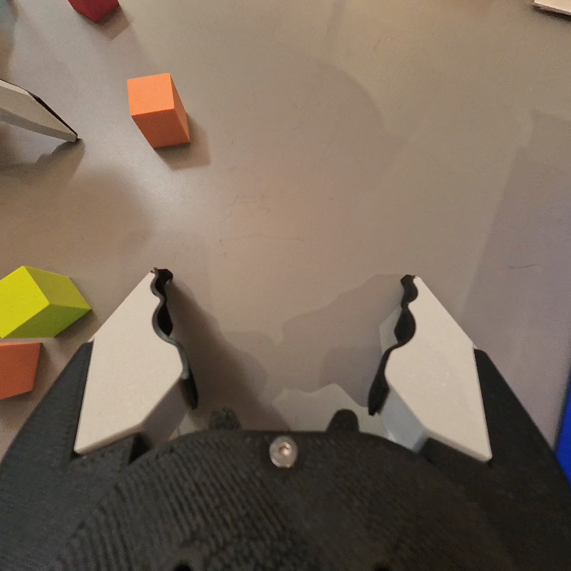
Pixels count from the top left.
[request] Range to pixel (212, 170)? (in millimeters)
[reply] 158 mm or so.
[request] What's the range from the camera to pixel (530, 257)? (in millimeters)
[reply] Looks like 148 mm.
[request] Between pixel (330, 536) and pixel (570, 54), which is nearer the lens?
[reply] Pixel (330, 536) is nearer the lens.
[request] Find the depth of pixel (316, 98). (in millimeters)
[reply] 170 mm or so.
